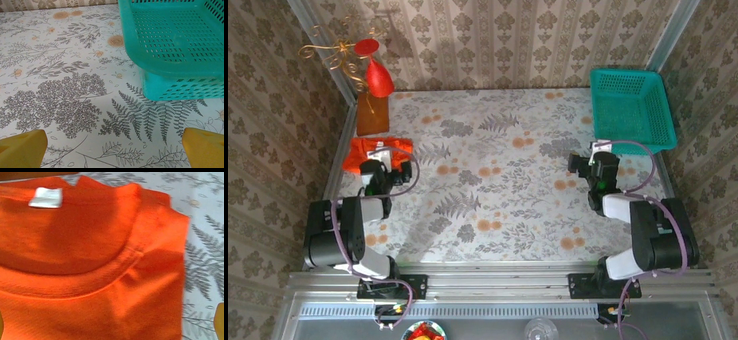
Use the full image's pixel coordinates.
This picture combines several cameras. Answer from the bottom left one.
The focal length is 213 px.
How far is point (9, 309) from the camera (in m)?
0.126
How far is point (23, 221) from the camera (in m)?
0.160
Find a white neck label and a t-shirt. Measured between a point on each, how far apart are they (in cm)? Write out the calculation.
White neck label: pixel (46, 197), depth ≈ 17.1 cm
T-shirt: pixel (69, 270), depth ≈ 13.8 cm
Difference in the image plane ≈ 5.9 cm
Depth difference = 17.1 - 13.8 = 3.3 cm
Distance = sqrt(difference in the image plane^2 + depth difference^2) = sqrt(5.9^2 + 3.3^2) = 6.8 cm
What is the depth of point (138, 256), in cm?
14.9
